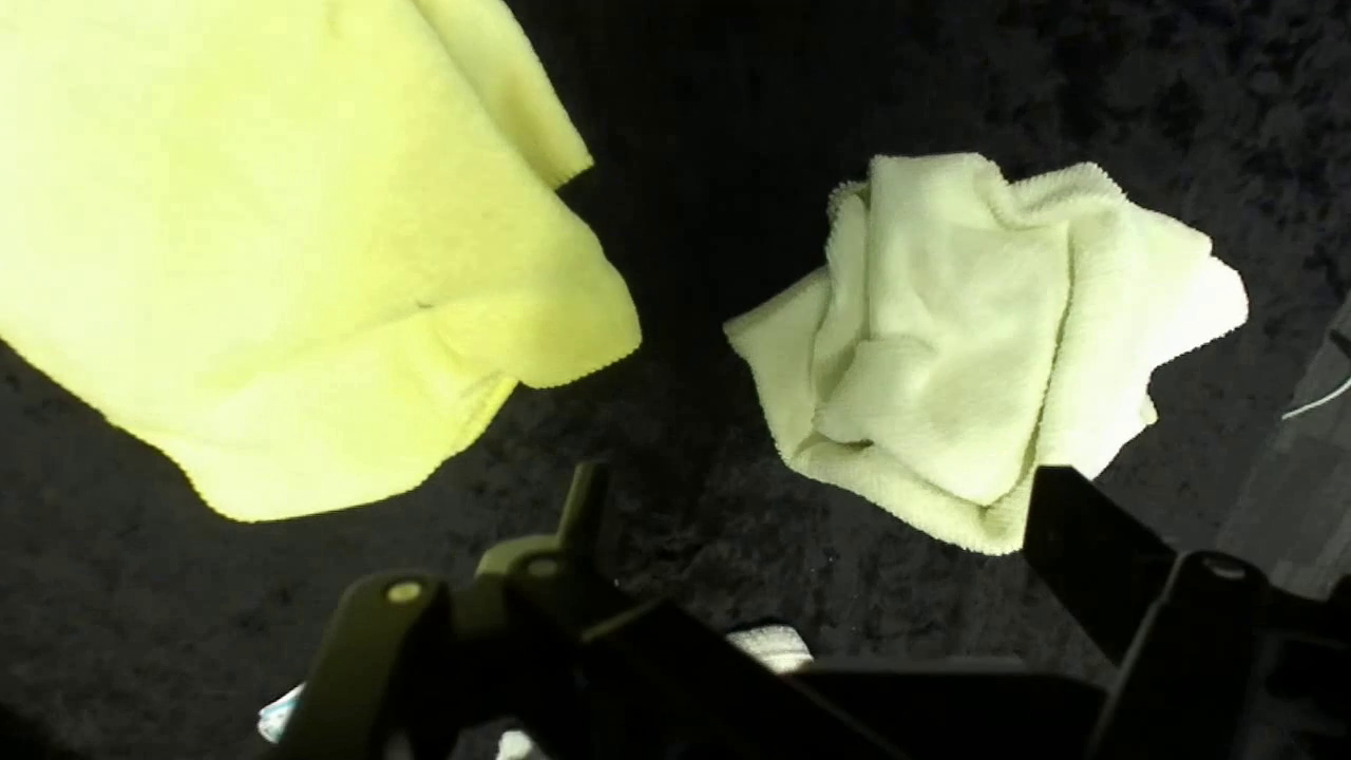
To bring the white cloth seen at (954, 357) to the broad yellow cloth seen at (302, 262), should the robot move it toward the left or the right side of the image?
Left

Does the white cloth seen at (954, 357) measure more than 0.07 metres in width? Reply YES or NO.
YES

